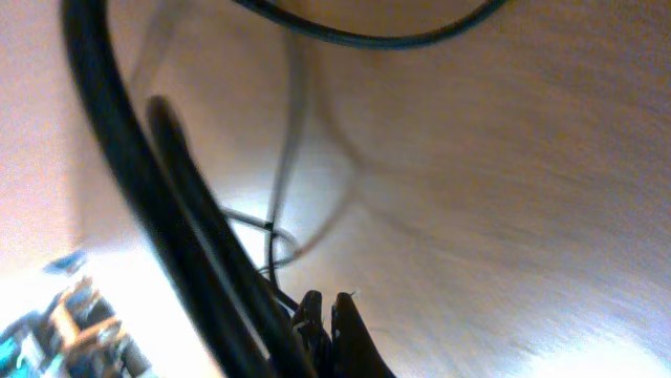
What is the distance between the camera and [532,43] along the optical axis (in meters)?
0.090

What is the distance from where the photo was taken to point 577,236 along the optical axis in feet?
0.327

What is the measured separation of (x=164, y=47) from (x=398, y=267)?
16.5cm

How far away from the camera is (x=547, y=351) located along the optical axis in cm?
11.7

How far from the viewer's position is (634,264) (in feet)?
0.308

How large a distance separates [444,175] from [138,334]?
44.6cm

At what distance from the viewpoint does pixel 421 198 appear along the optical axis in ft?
0.410

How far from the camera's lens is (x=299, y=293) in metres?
0.189

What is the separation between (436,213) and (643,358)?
73 mm

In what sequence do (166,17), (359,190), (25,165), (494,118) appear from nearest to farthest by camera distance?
(494,118)
(359,190)
(166,17)
(25,165)

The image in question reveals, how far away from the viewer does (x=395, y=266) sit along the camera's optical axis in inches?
5.63

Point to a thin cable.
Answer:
(366, 38)

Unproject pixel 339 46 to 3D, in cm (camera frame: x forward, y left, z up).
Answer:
(12.2, -0.1, 5.1)

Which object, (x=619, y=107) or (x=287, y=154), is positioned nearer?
(x=619, y=107)

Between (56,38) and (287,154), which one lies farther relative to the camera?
(56,38)

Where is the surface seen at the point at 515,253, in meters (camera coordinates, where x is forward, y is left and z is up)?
(0.112, -0.059, -0.021)

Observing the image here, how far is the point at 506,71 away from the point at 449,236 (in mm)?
58

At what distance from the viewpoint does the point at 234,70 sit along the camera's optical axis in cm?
15.7
